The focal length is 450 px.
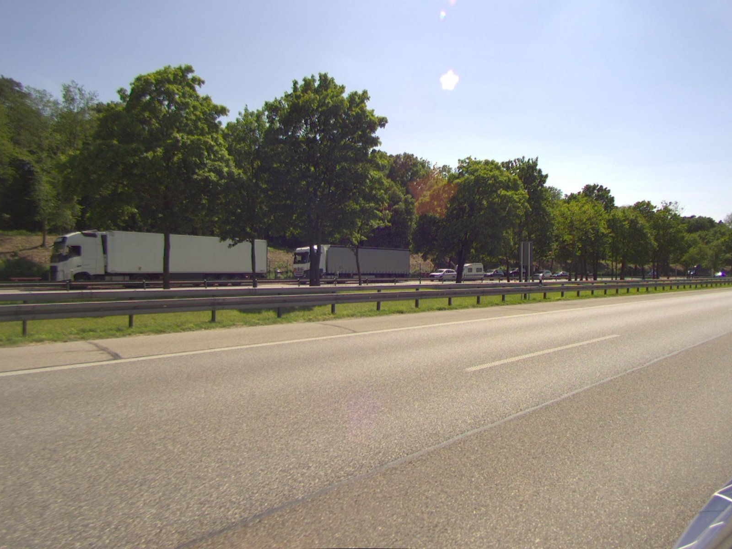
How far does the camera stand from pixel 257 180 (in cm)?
2506

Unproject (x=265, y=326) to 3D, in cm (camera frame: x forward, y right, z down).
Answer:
(1153, -256, 128)

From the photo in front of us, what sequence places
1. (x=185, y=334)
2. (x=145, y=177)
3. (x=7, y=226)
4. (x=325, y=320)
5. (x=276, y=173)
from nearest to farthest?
(x=185, y=334), (x=325, y=320), (x=145, y=177), (x=276, y=173), (x=7, y=226)

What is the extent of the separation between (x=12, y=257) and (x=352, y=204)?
32.6 metres

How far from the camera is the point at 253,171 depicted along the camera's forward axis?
933 inches

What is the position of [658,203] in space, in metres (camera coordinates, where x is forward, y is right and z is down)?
(71.86, 46.12, -10.78)

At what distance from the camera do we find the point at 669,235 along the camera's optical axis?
71.5 metres

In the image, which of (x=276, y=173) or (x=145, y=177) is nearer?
(x=145, y=177)

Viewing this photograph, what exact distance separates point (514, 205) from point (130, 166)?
25999 millimetres

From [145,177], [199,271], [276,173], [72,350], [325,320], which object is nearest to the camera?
[72,350]

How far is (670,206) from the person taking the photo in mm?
72072

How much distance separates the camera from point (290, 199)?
23.5m

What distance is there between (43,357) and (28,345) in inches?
64.2

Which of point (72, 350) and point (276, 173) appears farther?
point (276, 173)

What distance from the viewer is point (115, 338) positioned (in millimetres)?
9438

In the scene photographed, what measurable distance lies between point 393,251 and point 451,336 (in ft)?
147

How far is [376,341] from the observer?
929cm

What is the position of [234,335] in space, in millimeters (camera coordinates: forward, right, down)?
(10079, -2920, 1295)

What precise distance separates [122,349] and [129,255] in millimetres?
27714

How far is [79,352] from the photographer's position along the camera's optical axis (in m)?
7.88

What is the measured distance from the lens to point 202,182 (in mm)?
21249

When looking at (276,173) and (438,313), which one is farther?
(276,173)

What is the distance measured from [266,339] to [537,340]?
5685 mm
